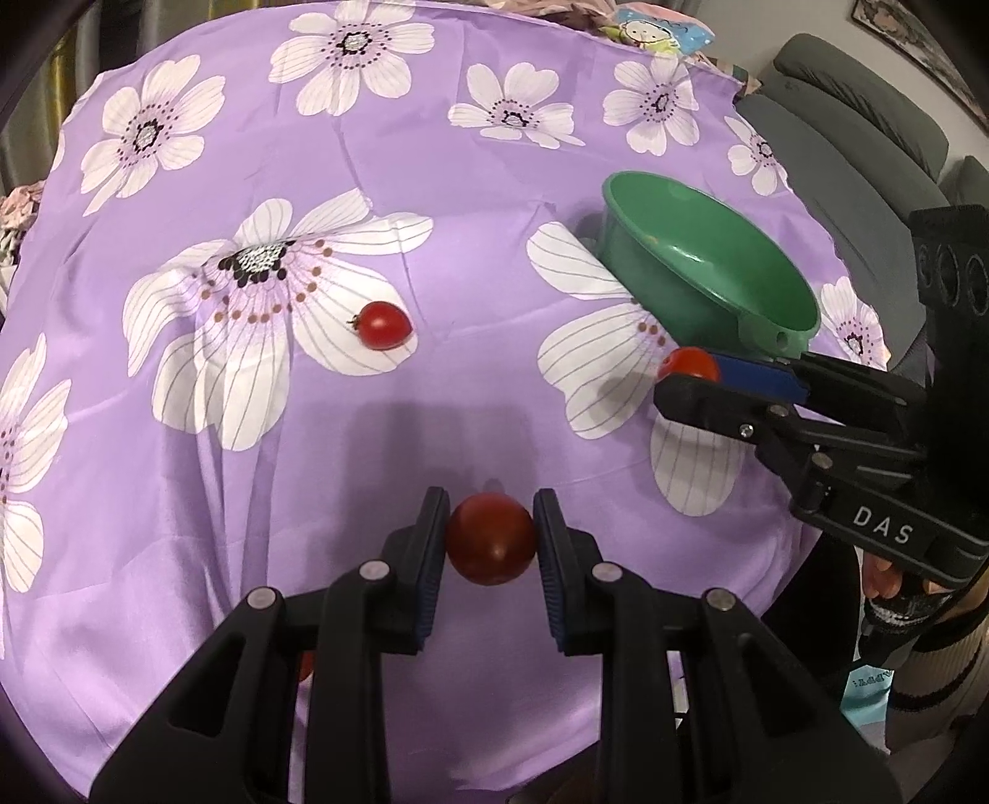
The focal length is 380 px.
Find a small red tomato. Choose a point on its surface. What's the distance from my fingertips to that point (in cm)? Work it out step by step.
Where the fingertips would meet: pixel (495, 503), depth: about 13.1 cm
Small red tomato: pixel (382, 325), depth: about 19.9 cm
Ahead = object depth - fingertip depth = 19.9 - 13.1 = 6.8 cm
Right of the fingertips: about -6.2 cm
Down from the fingertips: about -7.8 cm
Total distance = sqrt(ahead^2 + right^2 + down^2) = sqrt(6.8^2 + (-6.2)^2 + (-7.8)^2) = 12.1 cm
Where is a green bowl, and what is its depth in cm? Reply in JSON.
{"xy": [722, 305], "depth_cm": 18.5}
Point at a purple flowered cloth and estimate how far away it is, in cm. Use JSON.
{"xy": [204, 436], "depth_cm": 14.5}
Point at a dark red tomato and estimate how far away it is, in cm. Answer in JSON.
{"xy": [489, 531], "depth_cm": 10.2}
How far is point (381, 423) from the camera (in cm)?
18.6
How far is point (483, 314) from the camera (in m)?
0.24
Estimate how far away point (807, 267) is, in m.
0.50
